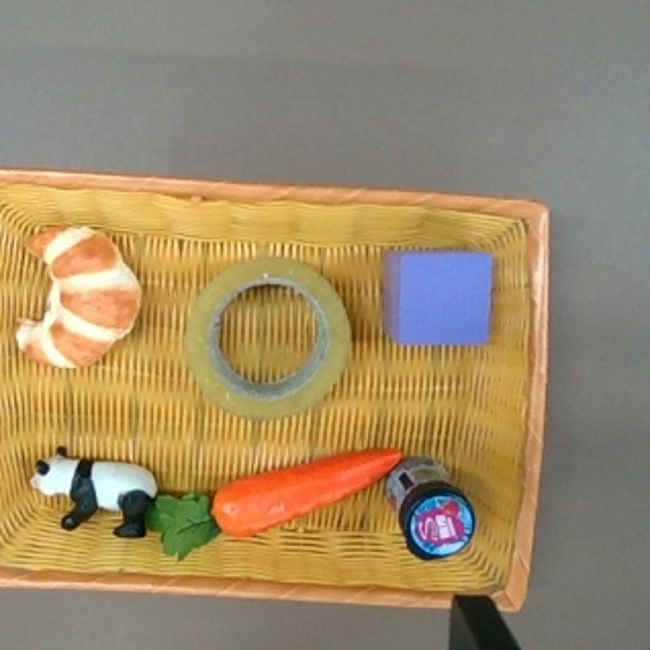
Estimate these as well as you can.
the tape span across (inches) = 4.3
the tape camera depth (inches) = 21.3
